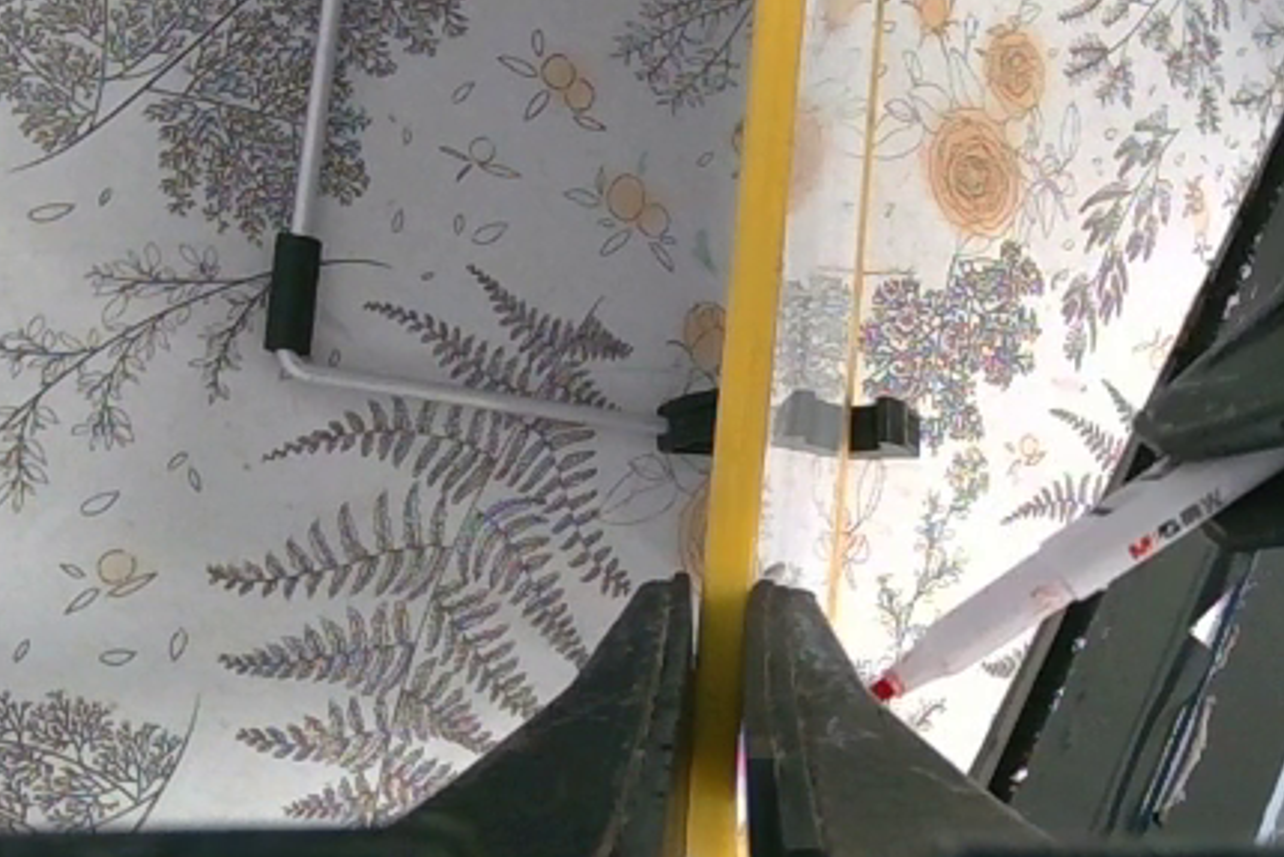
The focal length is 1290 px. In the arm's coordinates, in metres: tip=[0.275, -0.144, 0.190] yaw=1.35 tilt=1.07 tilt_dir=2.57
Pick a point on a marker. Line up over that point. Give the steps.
Marker: at (1172, 500)
Spot straight below the gripper: (333, 592)
Offset right in the image: about 0.065 m
Offset up in the image: about 0.016 m
Image right, in the arm's axes = (cos(yaw), sin(yaw)) = (cos(1.35), sin(1.35)) = (0.219, 0.976)
Image up, in the arm's axes = (-sin(yaw), cos(yaw)) = (-0.976, 0.219)
Move = offset right * image right + offset up * image up = 0.065 * (0.219, 0.976) + 0.016 * (-0.976, 0.219) = (-0.001, 0.067) m
Goal = tip + move = (0.275, -0.144) + (-0.001, 0.067) = (0.274, -0.077) m
Distance to move = sqrt((-0.001)^2 + 0.067^2) = 0.067 m
Lined up to begin with (within 0.02 m)? 0.067 >= 0.02, so no
